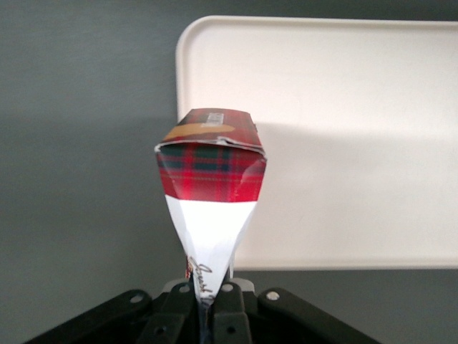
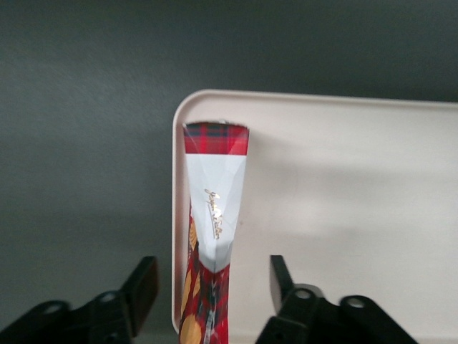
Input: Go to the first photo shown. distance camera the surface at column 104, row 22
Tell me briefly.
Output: About 10.1 inches from the camera.
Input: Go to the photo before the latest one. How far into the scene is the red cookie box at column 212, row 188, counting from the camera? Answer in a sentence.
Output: That's 4.2 inches.
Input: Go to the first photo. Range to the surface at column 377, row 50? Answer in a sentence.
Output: The depth is 10.6 inches.
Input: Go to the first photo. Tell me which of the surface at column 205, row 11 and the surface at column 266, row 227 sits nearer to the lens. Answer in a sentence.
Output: The surface at column 205, row 11 is closer to the camera.
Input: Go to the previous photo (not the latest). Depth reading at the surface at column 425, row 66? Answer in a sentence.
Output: It's 10.8 inches away.
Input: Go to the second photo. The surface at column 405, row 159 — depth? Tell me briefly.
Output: 10.8 inches.
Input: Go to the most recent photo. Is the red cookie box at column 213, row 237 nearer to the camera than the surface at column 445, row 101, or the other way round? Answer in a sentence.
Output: I'd say the red cookie box at column 213, row 237.
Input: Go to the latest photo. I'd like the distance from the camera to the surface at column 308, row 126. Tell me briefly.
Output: Somewhere near 10.4 inches.
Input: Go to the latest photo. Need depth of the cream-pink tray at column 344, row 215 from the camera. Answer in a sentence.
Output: I'd estimate 11.1 inches.
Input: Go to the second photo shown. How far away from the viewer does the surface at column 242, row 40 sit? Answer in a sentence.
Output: It's about 9.8 inches away.
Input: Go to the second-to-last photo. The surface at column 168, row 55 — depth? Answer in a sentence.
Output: Its depth is about 10.5 inches.
